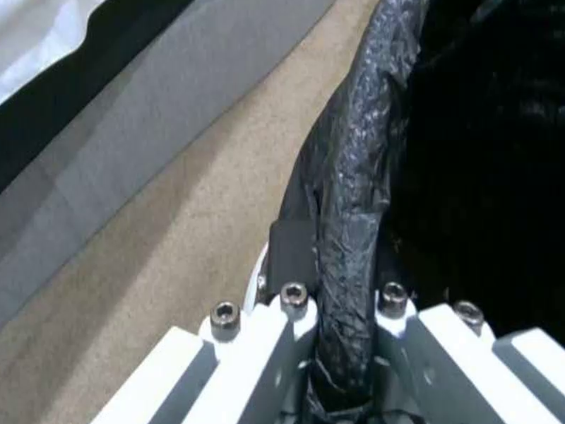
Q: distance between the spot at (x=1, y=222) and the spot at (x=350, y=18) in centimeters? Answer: about 76.3 cm
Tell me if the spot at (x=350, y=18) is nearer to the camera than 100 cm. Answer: yep
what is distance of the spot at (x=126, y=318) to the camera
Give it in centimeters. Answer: about 48.4 cm
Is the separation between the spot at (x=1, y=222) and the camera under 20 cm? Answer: nope
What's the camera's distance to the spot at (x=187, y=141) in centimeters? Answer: about 63.2 cm
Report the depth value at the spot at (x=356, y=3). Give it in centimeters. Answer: about 88.2 cm
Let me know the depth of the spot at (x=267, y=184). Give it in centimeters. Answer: about 59.9 cm
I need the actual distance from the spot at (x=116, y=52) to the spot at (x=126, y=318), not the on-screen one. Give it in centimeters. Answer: about 26.6 cm
